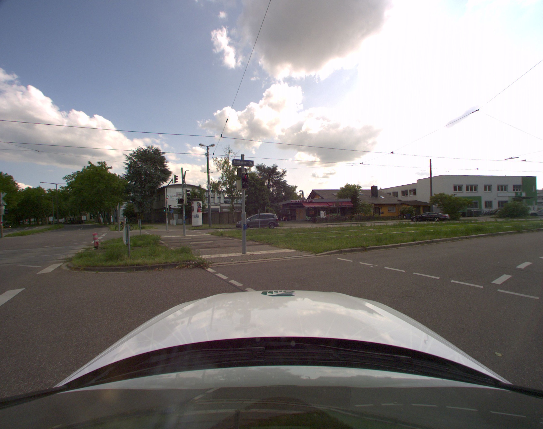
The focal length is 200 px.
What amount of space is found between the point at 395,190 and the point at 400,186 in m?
2.08

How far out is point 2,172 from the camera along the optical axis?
59887 millimetres

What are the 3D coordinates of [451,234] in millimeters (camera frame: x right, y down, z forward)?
(9279, 1095, 10671)

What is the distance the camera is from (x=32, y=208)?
258ft

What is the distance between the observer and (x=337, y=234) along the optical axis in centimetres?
1385

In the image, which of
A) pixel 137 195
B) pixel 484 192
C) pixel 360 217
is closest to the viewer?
pixel 360 217

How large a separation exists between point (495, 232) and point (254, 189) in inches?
1064

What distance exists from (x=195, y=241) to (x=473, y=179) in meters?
61.7

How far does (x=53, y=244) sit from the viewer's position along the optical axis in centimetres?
1281

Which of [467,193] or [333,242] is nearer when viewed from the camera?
[333,242]

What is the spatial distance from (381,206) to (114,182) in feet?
178

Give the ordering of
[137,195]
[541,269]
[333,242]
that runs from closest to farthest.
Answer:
[541,269] < [333,242] < [137,195]

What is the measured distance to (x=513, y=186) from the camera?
49.3 meters

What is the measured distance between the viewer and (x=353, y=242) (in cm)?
882

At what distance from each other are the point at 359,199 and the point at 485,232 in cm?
2807

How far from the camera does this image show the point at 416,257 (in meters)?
6.61

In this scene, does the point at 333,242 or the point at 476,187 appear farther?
the point at 476,187

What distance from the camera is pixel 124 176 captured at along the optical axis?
44208 mm

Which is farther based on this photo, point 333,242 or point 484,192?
point 484,192

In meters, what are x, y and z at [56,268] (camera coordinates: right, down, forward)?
(-6.45, 1.62, 5.99)

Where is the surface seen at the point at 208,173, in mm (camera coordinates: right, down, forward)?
(-8616, -5074, 26288)

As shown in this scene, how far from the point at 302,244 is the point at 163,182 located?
154ft

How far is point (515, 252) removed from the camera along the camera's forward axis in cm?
702
